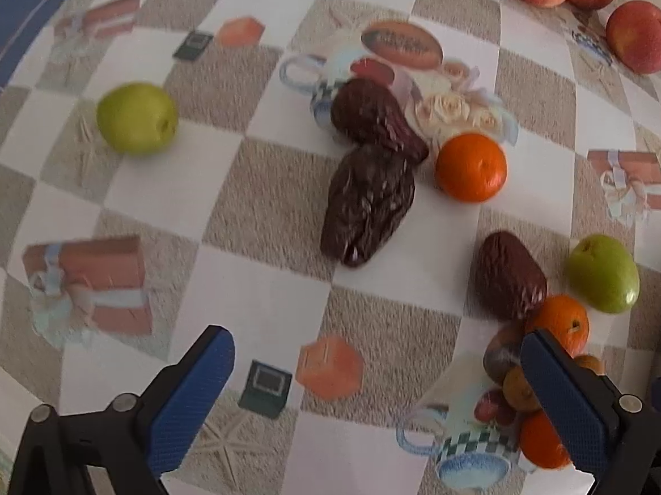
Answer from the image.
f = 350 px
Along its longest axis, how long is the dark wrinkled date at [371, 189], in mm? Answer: 50
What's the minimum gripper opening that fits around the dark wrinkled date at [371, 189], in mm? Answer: 33
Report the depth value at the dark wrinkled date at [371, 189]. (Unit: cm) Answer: 13.9
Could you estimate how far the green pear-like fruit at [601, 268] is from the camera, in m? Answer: 0.149
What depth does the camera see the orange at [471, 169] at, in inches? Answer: 5.9
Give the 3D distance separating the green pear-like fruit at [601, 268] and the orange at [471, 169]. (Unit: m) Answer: 0.086
